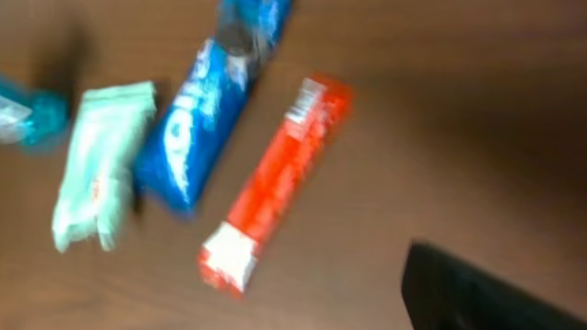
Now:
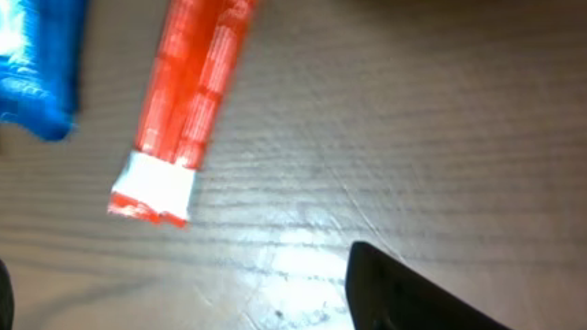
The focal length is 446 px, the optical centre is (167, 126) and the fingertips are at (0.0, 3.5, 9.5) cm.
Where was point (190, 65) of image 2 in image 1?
[267, 181]
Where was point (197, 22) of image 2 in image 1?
[278, 158]
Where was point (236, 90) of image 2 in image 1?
[289, 220]
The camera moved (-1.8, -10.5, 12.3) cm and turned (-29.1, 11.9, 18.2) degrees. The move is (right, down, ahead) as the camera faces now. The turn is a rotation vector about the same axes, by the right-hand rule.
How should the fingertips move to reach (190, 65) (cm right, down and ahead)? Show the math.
In image 1: (267, 181)
Lens distortion: small
Corrected for the turn = (267, 181) rotated by (29.1, -11.9, -18.2) degrees = (151, -72)
Shift in y = -72 - 65 = -137 px
Pixels from centre = -72 - 126 = -198 px
Depth = (focal length * move down - pixels from centre * move ahead) / shift = (446 * (-10.5) - (-198) * 12.3) / (-137) = (-4683 - (-2435.4)) / (-137) = -2247.6 / (-137) = 16.4 cm
Right of the camera = (x - centre x) * depth / focal length = (190 - 167) * 16.4 / 446 = 0.8 cm
Down from the camera = (y - centre y) * depth / focal length = (65 - 126) * 16.4 / 446 = -2.2 cm
From the fingertips = (right, down, depth) - fingertips = (0.8, -2.2, 16.4) - (0.0, 3.5, 9.5) = (0.8, -5.7, 6.9) cm
Between the fingers? no
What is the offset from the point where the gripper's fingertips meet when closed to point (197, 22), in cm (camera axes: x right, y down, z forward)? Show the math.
In image 1: (278, 158)
Lens distortion: small
Corrected for the turn = (278, 158) rotated by (29.1, -11.9, -18.2) degrees = (156, -102)
Shift in y = -102 - 22 = -124 px
Pixels from centre = -102 - 126 = -228 px
Depth = (focal length * move down - pixels from centre * move ahead) / shift = (446 * (-10.5) - (-228) * 12.3) / (-124) = (-4683 - (-2804.4)) / (-124) = -1878.6 / (-124) = 15.1 cm
Right of the camera = (x - centre x) * depth / focal length = (197 - 167) * 15.1 / 446 = 1.0 cm
Down from the camera = (y - centre y) * depth / focal length = (22 - 126) * 15.1 / 446 = -3.5 cm
From the fingertips = (right, down, depth) - fingertips = (1.0, -3.5, 15.1) - (0.0, 3.5, 9.5) = (1.0, -7.0, 5.6) cm
Between the fingers? no
